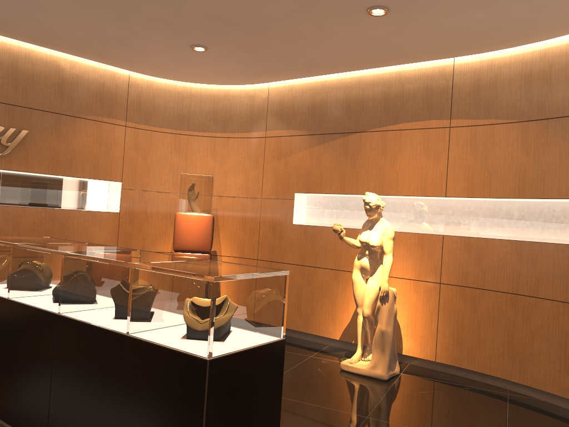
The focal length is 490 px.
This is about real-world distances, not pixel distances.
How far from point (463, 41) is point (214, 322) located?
384cm

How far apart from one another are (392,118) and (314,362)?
2857mm

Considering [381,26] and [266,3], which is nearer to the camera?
[266,3]

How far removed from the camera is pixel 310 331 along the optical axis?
242 inches

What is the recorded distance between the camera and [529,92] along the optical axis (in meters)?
4.73

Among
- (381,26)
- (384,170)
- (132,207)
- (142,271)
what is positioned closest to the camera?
(142,271)

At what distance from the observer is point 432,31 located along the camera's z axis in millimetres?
4530

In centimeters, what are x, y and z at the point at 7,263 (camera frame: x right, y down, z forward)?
(-187, 34, 333)

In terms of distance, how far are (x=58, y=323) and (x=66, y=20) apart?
130 inches

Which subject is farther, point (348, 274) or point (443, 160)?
point (348, 274)

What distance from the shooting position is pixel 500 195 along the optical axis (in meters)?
4.88

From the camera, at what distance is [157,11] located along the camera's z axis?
447 cm

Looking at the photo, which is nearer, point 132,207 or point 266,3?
point 266,3

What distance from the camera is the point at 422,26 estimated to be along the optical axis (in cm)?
442

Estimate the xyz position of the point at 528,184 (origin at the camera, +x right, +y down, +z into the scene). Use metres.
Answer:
(2.32, -0.28, 4.69)

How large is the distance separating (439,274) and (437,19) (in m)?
2.55

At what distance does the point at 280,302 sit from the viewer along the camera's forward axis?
266cm

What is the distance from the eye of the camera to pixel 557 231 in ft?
14.6

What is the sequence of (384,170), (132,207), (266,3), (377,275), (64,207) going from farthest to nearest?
(132,207), (64,207), (384,170), (377,275), (266,3)

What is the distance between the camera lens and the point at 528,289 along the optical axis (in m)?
4.64

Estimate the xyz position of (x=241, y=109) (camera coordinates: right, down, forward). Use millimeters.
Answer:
(-602, -1457, 6892)

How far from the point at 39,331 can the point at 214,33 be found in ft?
10.7

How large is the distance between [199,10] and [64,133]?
265 centimetres
